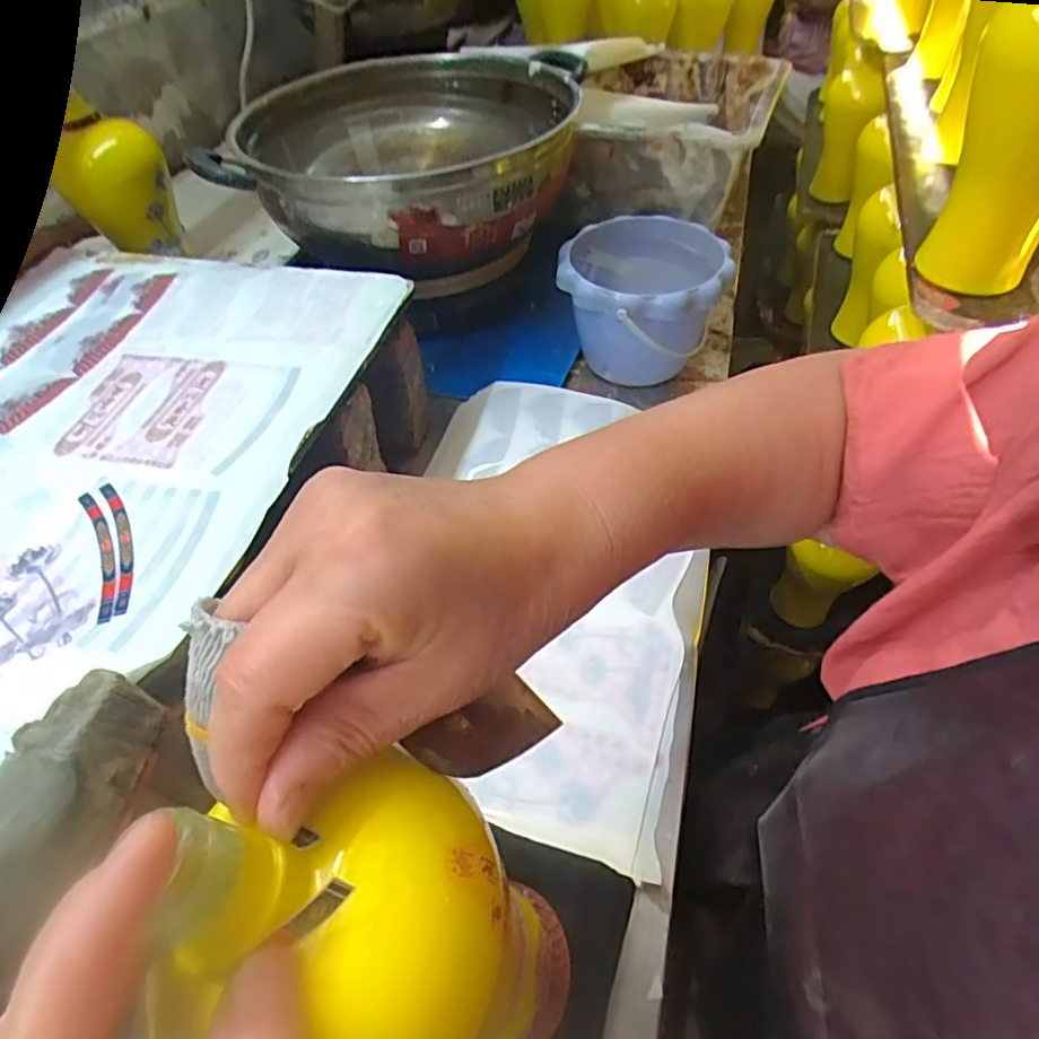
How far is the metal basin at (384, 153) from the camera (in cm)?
66.2
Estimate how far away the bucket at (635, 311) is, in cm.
63.1
